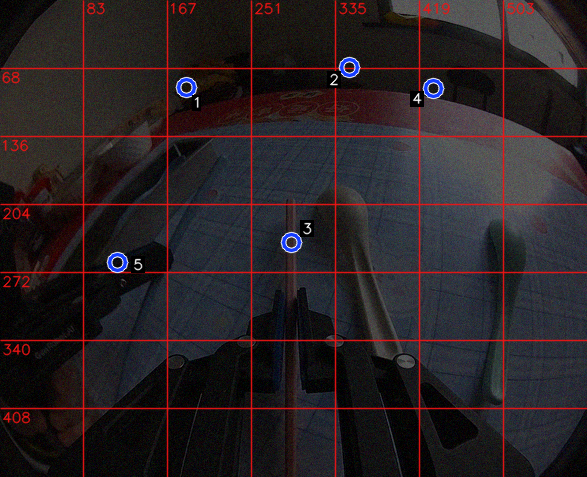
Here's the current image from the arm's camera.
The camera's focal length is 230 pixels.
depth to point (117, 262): 11cm.
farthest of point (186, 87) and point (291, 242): Point (186, 87).
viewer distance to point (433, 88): 72cm.
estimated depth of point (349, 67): 83cm.
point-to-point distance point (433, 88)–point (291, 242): 115cm.
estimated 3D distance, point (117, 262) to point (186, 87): 97cm.
